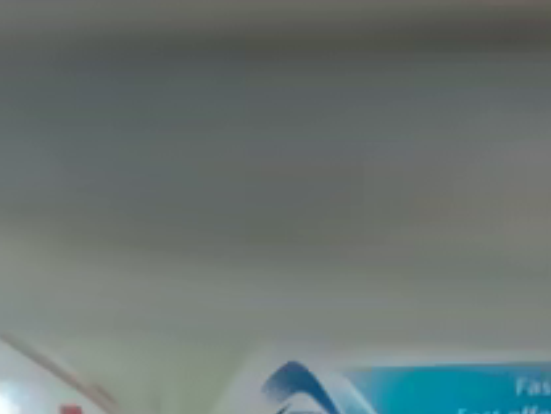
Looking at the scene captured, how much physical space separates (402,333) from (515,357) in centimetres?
1.6

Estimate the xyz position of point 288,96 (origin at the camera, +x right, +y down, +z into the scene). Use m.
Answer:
(0.002, -0.014, 0.115)

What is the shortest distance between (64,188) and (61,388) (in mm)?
34

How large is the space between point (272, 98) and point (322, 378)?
0.134 ft

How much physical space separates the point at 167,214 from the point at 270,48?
2.7cm

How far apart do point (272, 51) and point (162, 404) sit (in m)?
0.06

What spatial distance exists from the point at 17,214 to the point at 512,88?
0.238ft

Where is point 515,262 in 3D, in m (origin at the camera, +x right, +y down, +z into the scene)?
(0.031, 0.007, 0.114)

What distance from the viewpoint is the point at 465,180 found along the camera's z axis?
11.3 centimetres

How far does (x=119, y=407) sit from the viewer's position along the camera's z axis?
0.13 meters

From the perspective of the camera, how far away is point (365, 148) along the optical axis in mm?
115

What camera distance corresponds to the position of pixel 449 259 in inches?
4.54

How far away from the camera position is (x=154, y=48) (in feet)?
0.39

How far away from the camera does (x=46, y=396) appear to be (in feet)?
0.45

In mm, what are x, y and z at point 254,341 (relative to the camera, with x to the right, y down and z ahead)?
(-3, 20, 125)

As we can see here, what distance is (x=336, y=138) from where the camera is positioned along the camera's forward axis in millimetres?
115

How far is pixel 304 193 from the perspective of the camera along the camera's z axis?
118 millimetres

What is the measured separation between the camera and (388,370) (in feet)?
0.40
